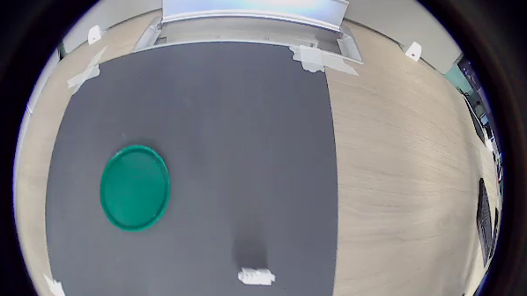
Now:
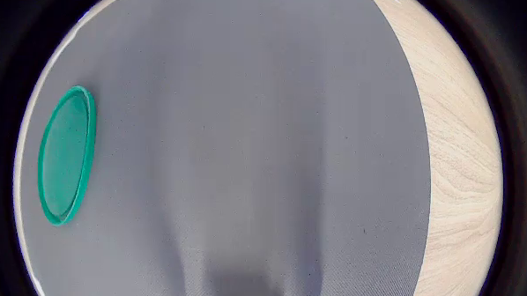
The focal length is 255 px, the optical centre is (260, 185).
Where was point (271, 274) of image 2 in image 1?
[261, 246]
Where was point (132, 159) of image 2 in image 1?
[197, 195]
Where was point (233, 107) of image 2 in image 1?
[245, 176]
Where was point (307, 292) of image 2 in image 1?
[276, 256]
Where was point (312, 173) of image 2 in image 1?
[277, 205]
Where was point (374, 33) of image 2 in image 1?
[318, 127]
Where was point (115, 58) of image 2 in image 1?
[171, 131]
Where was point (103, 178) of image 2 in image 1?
[177, 203]
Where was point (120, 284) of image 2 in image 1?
[182, 259]
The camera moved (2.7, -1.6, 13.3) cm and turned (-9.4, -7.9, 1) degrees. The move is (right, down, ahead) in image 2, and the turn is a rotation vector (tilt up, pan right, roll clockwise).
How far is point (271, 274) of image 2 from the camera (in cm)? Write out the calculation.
In image 1: (261, 246)
Lens distortion: too large to triangulate
Depth by eye ≈ 8.8 cm
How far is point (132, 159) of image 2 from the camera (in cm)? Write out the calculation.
In image 1: (197, 195)
Lens distortion: too large to triangulate
Depth by eye ≈ 9.0 cm
